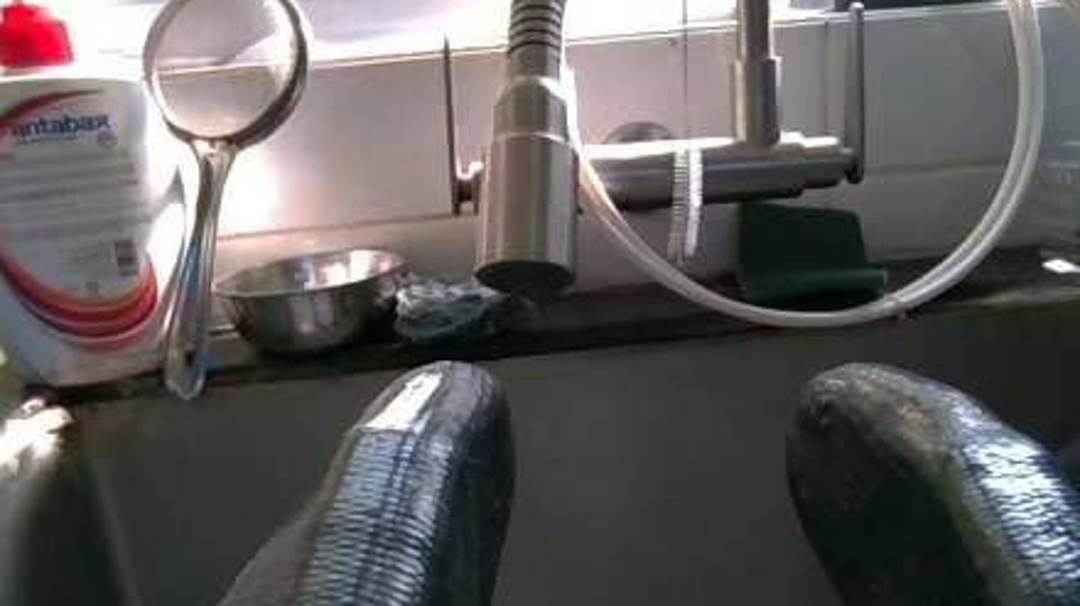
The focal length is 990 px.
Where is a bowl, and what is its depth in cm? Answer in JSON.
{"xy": [303, 303], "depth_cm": 40.5}
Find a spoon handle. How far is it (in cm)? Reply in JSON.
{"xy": [192, 278], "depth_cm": 41.0}
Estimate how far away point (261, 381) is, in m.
0.407
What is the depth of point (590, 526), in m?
0.442
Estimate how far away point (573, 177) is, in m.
0.218
